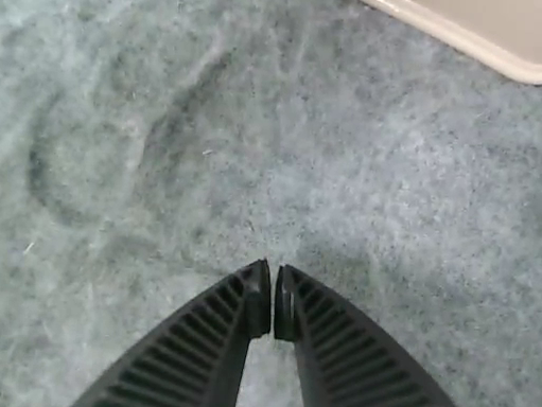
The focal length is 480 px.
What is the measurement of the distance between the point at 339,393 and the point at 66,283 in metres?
0.102

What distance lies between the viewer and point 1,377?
0.150m

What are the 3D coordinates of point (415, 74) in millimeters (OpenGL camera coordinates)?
(49, 44, -162)

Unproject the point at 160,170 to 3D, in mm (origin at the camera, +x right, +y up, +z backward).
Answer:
(-36, 11, -160)

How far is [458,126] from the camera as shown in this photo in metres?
0.157

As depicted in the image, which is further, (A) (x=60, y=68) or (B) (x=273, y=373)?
(A) (x=60, y=68)

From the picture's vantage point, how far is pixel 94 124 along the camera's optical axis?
165mm

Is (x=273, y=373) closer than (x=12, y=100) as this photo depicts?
Yes

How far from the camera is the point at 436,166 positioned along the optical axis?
0.510 feet

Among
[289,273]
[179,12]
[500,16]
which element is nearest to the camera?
[289,273]

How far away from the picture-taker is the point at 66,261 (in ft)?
0.510

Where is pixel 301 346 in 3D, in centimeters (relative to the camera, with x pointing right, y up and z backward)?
(0.7, -3.0, -10.3)

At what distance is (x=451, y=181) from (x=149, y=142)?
100mm

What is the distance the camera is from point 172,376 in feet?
0.297

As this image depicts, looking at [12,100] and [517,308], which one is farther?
[12,100]

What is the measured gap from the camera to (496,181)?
15.3 cm

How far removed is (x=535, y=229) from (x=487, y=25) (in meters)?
0.067

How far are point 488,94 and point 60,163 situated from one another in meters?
0.144

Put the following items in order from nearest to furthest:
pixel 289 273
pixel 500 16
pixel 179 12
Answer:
pixel 289 273 < pixel 500 16 < pixel 179 12

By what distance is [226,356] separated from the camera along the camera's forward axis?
9.7 cm

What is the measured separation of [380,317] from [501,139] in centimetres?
7.1

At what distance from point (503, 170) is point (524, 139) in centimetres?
1.3

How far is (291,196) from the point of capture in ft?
0.513
